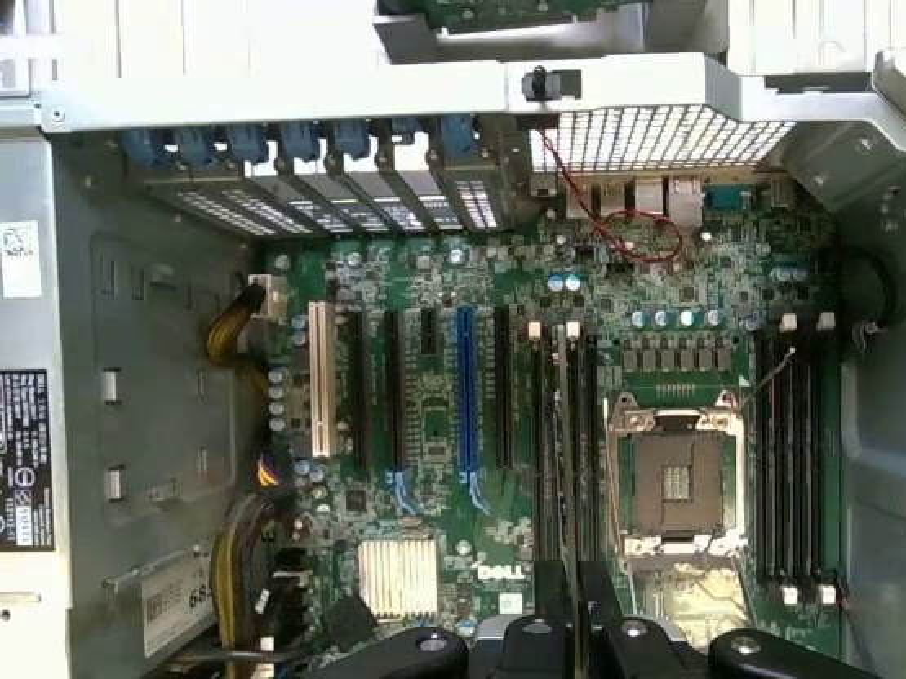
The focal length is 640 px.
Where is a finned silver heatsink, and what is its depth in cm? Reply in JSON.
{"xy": [395, 575], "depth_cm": 36.7}
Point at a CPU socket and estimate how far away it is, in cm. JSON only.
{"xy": [673, 480], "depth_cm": 36.1}
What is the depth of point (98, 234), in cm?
24.1
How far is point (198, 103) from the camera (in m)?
0.212
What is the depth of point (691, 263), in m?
0.358
